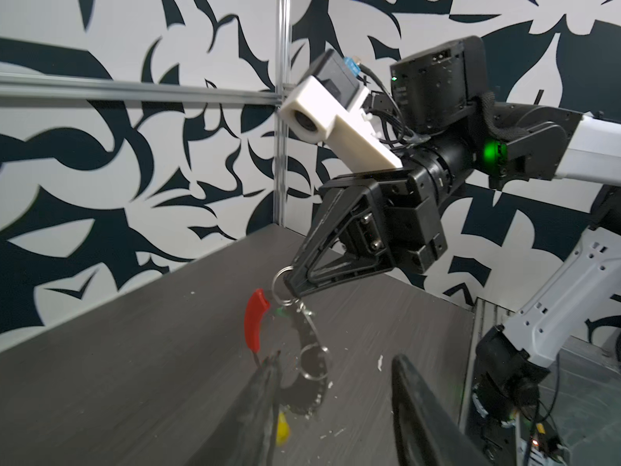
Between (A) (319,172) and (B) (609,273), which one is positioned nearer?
(B) (609,273)

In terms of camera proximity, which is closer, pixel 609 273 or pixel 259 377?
pixel 259 377

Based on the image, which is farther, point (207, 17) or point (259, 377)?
point (207, 17)

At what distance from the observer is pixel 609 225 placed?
0.308 meters

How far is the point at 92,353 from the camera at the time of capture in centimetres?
51.7

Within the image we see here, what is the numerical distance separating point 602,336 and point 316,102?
0.842 metres

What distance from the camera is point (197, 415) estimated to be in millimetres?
432

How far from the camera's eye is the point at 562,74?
0.462m

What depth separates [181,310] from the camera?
614 millimetres

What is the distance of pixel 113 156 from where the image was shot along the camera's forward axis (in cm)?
58.2

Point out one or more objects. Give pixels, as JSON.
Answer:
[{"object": "keyring", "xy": [314, 363]}, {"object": "small wire ring", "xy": [280, 279]}, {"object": "yellow tag", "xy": [282, 429]}, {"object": "red strip", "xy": [254, 322]}]

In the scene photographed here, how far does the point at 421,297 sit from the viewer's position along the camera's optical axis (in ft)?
2.268

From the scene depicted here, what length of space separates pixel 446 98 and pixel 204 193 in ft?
2.342

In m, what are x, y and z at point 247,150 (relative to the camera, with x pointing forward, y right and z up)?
(0.853, -0.196, 0.251)

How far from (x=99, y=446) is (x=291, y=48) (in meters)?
0.935

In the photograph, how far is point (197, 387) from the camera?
0.470 metres

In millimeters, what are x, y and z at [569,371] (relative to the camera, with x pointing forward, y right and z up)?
(505, 541, -272)

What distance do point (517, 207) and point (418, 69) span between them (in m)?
0.569
